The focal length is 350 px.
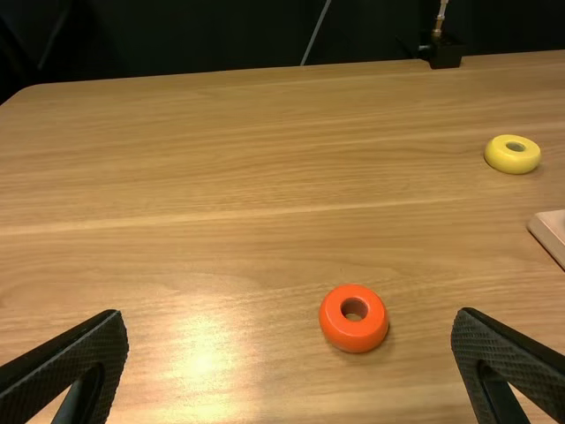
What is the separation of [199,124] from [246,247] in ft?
0.740

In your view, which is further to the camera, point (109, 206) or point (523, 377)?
point (109, 206)

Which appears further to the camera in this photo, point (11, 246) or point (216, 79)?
point (216, 79)

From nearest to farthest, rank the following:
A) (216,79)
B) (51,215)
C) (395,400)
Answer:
(395,400) < (51,215) < (216,79)

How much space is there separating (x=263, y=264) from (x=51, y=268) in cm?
17.2

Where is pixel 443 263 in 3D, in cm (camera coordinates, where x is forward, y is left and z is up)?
(26.1, -12.0, -4.1)

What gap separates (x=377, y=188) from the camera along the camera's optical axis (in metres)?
0.330

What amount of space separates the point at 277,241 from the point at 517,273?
18.2cm

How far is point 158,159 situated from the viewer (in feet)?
1.266

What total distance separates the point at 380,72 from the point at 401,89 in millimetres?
68

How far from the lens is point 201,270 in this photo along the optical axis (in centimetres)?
26.8

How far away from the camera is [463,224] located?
290 mm

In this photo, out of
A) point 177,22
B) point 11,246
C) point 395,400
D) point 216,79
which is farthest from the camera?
point 177,22

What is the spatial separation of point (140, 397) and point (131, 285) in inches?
3.38

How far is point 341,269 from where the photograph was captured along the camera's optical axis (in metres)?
0.262

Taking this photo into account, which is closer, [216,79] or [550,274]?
[550,274]

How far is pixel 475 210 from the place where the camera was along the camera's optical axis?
30.2 centimetres

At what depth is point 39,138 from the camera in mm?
434

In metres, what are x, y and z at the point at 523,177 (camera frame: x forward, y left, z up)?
(0.333, -0.232, 0.031)

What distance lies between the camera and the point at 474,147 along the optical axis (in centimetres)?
37.5

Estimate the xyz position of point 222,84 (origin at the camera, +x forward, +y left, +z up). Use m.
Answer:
(0.532, 0.098, 0.194)

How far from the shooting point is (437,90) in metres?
0.484

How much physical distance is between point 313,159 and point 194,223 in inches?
5.71
